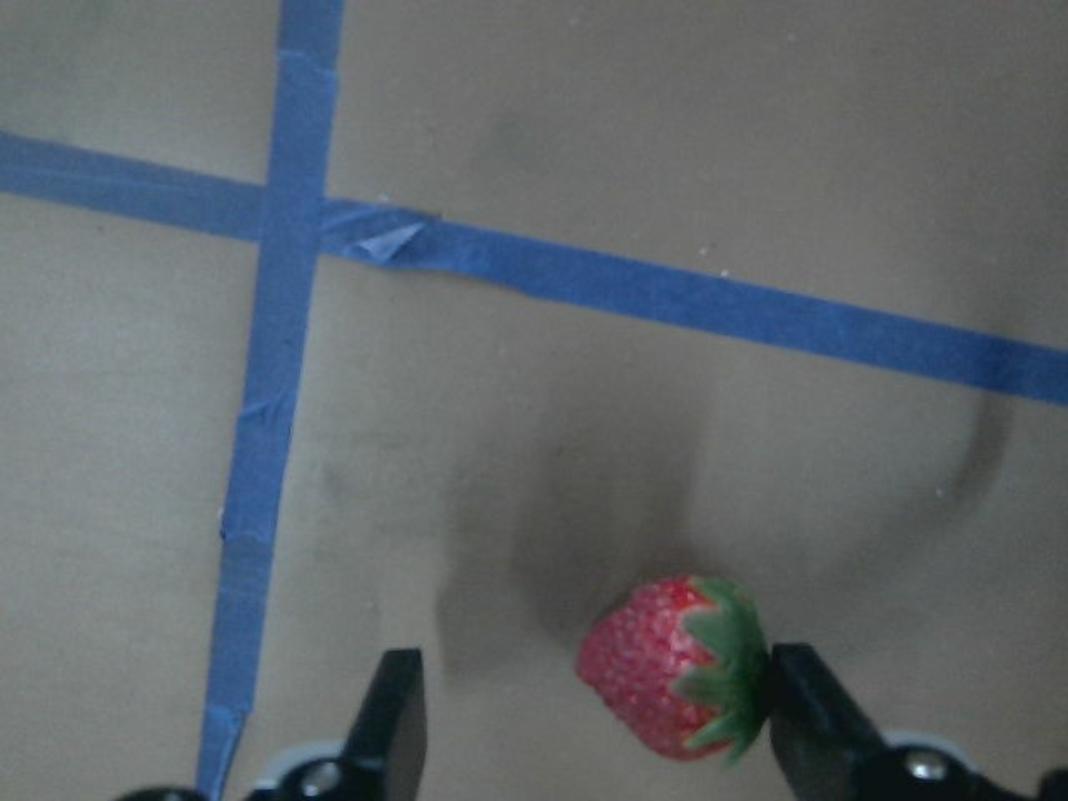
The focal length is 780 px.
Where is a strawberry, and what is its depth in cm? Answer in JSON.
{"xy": [676, 659], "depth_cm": 12.8}
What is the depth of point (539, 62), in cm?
12.8
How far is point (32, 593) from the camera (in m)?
0.156
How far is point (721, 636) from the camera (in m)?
0.129
